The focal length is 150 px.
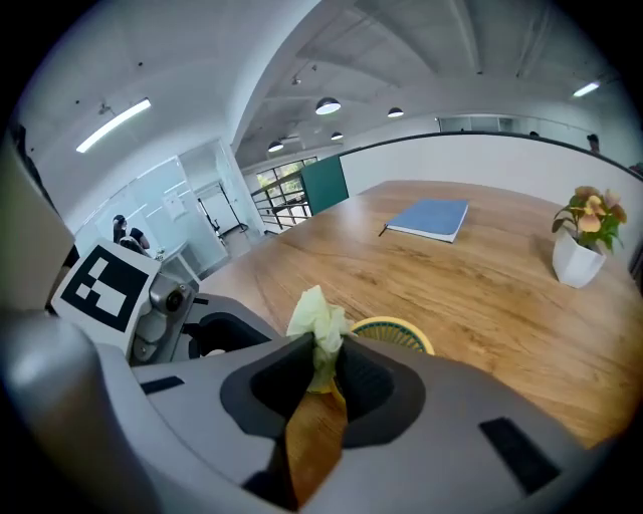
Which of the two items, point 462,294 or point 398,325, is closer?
point 398,325

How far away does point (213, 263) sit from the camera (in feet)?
9.590

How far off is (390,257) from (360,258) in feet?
0.171

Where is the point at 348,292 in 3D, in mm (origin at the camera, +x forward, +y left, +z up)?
(209, -33, -46)

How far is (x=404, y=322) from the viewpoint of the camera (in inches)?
4.47

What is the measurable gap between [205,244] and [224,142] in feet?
7.433

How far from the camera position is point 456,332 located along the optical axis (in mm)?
118

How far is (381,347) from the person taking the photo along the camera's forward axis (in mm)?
79

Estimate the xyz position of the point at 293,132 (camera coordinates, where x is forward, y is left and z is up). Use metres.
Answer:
(4.384, 1.076, 4.525)

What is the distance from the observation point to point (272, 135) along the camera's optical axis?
4185 mm

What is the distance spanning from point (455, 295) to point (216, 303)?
273 millimetres

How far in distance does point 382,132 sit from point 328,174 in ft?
17.154

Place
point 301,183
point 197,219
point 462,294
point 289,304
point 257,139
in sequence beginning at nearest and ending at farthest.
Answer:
point 462,294 < point 289,304 < point 301,183 < point 197,219 < point 257,139

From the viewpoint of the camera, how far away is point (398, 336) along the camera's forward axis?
0.376 ft

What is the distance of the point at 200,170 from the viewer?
131.02 inches

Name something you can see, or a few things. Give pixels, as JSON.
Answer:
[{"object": "pale yellow-green cloth", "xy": [318, 320]}]

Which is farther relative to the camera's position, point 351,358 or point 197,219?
point 197,219

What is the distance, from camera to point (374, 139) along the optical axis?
14.959ft
